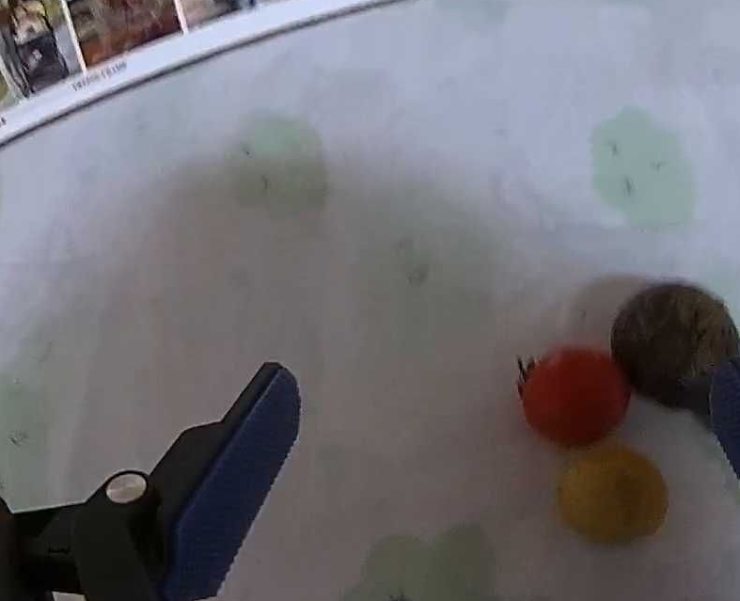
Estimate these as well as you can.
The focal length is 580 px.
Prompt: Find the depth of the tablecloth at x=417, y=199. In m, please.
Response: 0.217 m

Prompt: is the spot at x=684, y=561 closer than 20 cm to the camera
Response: yes

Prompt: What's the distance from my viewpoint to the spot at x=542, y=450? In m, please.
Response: 0.156 m

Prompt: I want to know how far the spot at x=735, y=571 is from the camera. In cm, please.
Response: 12.3 cm

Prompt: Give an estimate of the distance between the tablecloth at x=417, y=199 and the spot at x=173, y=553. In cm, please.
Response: 16.8 cm

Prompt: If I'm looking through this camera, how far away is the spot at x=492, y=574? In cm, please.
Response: 14.0 cm

